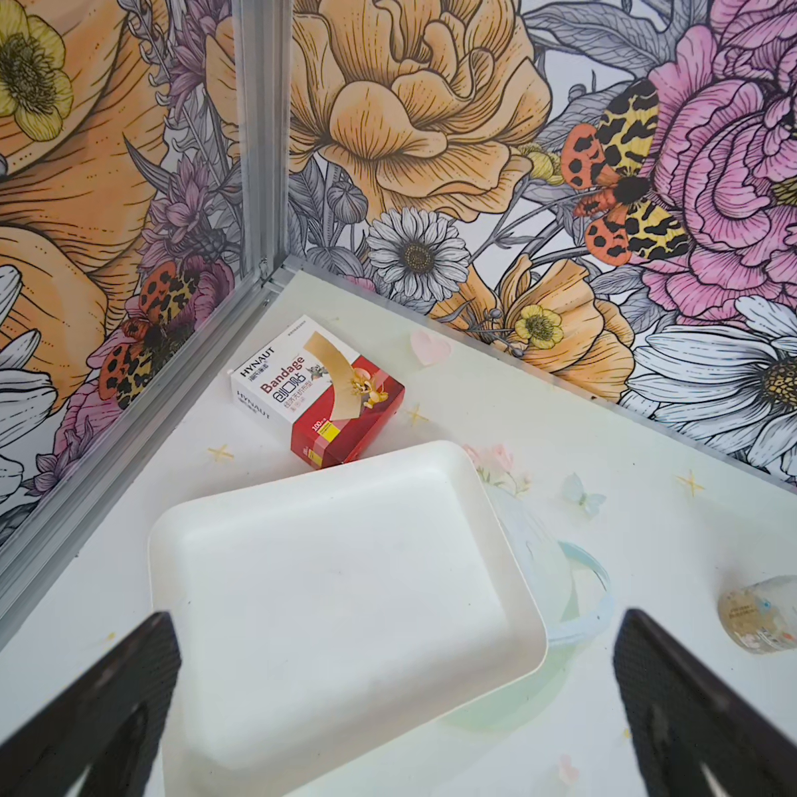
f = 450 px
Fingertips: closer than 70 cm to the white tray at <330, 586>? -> Yes.
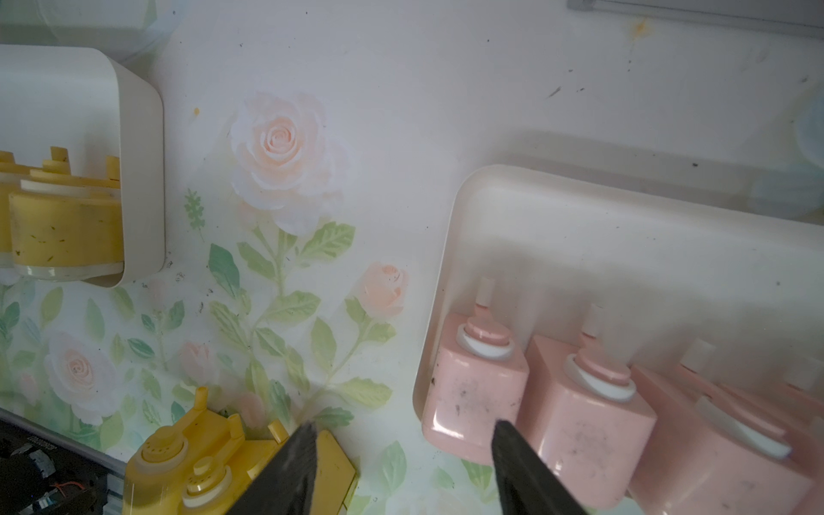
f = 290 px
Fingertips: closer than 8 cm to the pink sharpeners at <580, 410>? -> No.
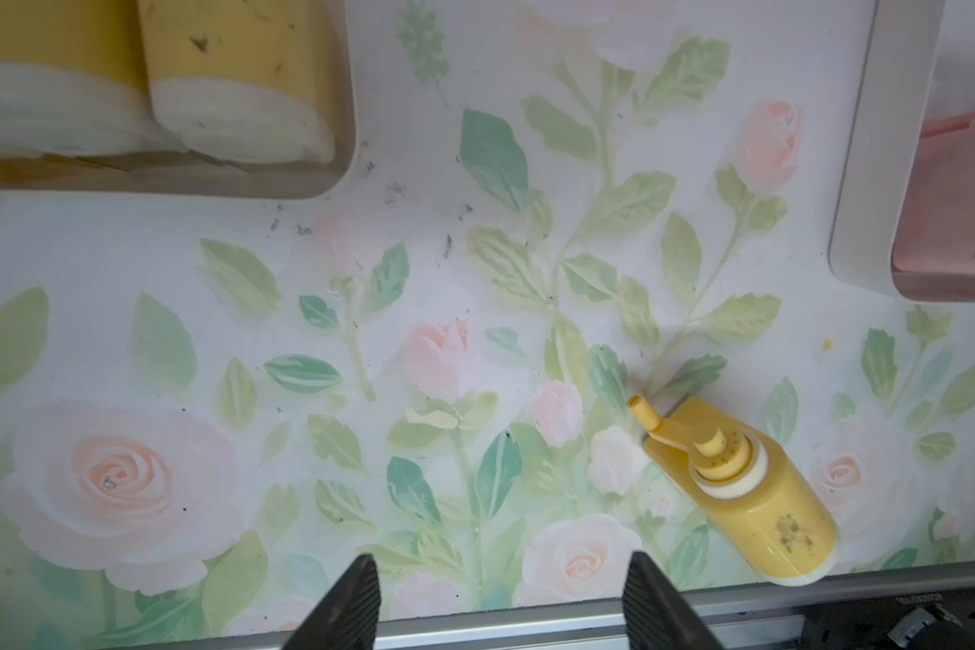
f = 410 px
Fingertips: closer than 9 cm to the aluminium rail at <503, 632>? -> No.
